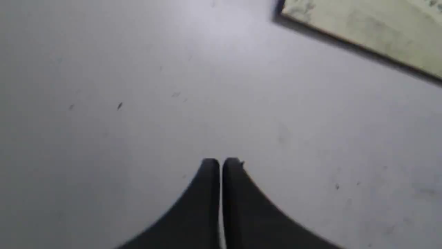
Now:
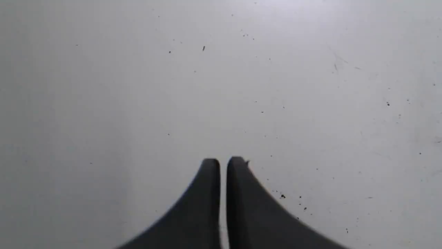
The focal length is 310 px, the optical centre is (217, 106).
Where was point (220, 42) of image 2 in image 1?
[140, 103]
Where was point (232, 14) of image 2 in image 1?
[160, 70]
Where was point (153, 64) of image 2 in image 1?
[43, 126]
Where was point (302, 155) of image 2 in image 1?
out of view
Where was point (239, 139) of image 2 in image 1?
hidden
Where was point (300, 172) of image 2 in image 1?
out of view
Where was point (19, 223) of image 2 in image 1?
out of view
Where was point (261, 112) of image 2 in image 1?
hidden
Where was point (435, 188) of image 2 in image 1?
out of view
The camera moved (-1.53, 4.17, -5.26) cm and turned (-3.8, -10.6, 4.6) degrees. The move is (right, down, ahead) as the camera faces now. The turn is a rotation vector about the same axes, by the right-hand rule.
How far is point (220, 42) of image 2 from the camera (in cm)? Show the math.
Same point in image 1: (140, 103)
Lens distortion: small
Without the rotation = (140, 103) rotated by (3.8, 10.6, -4.6) degrees = (198, 86)
Disparity in y = 86 - 42 = 44 px
Pixels from centre = 86 - 106 = -20 px
Depth = (focal length × move down - pixels from centre × move ahead) / disparity = (310 × 4.17 - (-20) × (-5.26)) / 44 = (1292.7 - 105.2) / 44 = 1187.5 / 44 = 27.0 cm
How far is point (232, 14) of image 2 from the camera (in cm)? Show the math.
Same point in image 1: (160, 70)
Lens distortion: small
Without the rotation = (160, 70) rotated by (3.8, 10.6, -4.6) degrees = (214, 52)
Disparity in y = 52 - 14 = 38 px
Pixels from centre = 52 - 106 = -54 px
Depth = (focal length × move down - pixels from centre × move ahead) / disparity = (310 × 4.17 - (-54) × (-5.26)) / 38 = (1292.7 - 284.04) / 38 = 1008.66 / 38 = 26.5 cm
